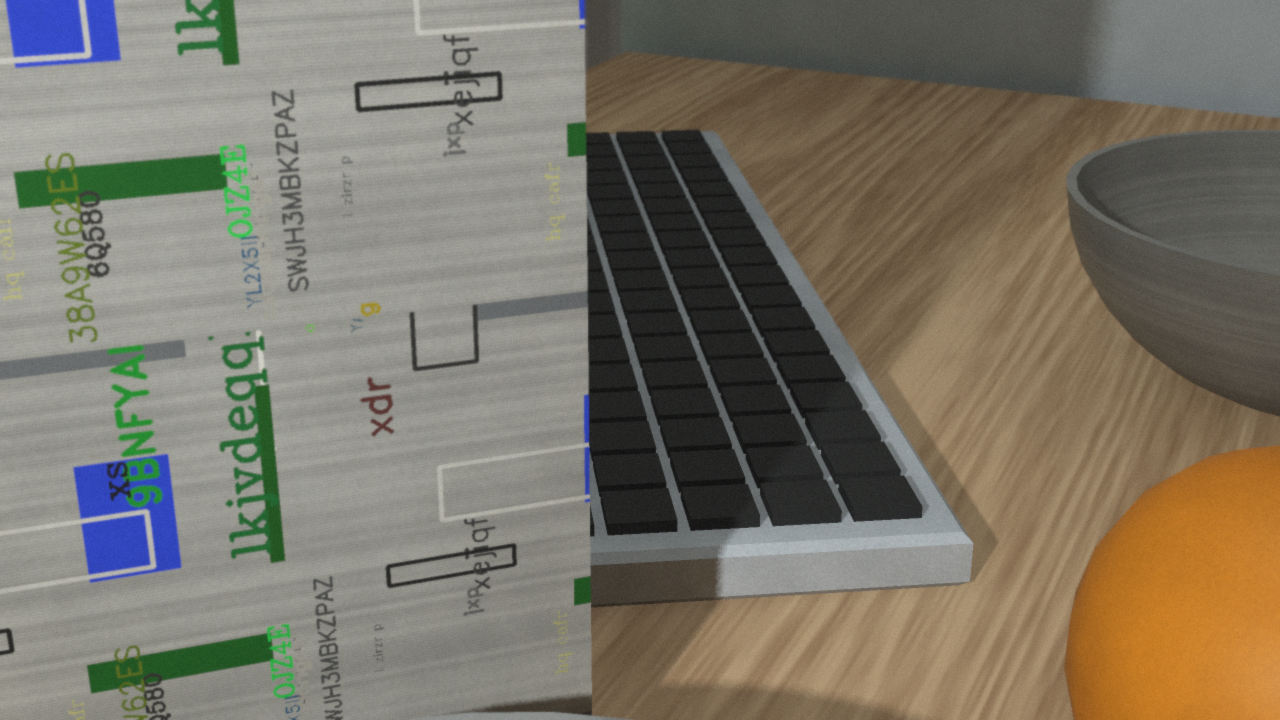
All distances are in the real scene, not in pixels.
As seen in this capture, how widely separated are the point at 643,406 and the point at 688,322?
6.9cm

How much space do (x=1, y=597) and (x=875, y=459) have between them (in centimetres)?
21.3

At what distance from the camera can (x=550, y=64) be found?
0.857ft

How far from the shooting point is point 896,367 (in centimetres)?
50.1

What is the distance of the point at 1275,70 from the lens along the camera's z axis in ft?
2.590

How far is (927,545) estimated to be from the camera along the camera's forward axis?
37.5 centimetres

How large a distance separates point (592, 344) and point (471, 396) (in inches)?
7.71

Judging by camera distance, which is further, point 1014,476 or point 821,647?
point 1014,476

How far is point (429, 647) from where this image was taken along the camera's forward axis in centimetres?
29.3

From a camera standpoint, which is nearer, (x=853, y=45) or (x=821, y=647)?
(x=821, y=647)

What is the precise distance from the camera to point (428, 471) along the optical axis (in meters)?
0.280

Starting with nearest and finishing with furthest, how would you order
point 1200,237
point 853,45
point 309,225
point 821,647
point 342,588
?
point 309,225 < point 342,588 < point 821,647 < point 1200,237 < point 853,45

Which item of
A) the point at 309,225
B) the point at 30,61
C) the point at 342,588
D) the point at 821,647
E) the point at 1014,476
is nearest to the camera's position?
the point at 30,61

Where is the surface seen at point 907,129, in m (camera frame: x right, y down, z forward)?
(0.123, -0.106, 0.759)

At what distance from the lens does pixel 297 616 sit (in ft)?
0.925

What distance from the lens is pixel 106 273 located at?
25.0 centimetres

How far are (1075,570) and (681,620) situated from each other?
9.6cm

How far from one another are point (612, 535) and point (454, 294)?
119mm

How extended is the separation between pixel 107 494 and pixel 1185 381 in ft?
1.106

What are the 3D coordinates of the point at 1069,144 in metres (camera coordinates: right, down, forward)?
(0.191, -0.096, 0.736)

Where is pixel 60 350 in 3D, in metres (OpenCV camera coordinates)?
(-0.088, -0.001, 0.251)

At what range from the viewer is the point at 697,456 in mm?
406

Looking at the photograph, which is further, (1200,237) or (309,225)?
(1200,237)
